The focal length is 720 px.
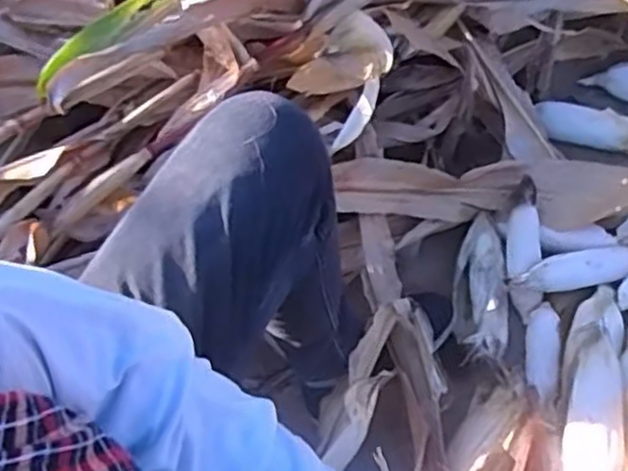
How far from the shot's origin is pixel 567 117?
1.163m

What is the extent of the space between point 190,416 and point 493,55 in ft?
2.793

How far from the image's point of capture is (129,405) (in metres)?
0.426

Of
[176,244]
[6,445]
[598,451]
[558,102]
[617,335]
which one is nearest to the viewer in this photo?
[6,445]

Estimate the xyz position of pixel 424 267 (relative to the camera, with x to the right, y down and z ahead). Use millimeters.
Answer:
(162, 47, 1052)

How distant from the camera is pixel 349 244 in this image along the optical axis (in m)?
1.038

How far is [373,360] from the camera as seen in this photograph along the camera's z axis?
0.883 m

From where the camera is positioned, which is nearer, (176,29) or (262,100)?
(262,100)

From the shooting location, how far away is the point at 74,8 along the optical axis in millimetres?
951

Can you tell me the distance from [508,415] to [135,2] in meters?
0.656

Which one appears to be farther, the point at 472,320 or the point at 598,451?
the point at 472,320

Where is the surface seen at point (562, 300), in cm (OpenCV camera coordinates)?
(34.8, 9.1, 99.8)

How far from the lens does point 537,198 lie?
106.9 centimetres

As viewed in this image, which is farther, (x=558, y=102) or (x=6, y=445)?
(x=558, y=102)

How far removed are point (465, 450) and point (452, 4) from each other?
24.65 inches

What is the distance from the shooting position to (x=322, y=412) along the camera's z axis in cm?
90.9

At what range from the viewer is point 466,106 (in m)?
1.054

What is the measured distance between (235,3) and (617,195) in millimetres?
591

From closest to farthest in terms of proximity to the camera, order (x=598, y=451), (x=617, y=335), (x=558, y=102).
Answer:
(x=598, y=451) → (x=617, y=335) → (x=558, y=102)

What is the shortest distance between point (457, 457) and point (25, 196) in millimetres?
596

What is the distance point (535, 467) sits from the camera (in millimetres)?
858

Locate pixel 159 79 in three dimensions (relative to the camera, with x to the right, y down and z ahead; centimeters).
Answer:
(-20.9, -21.1, 97.5)

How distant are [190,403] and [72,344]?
0.086 meters
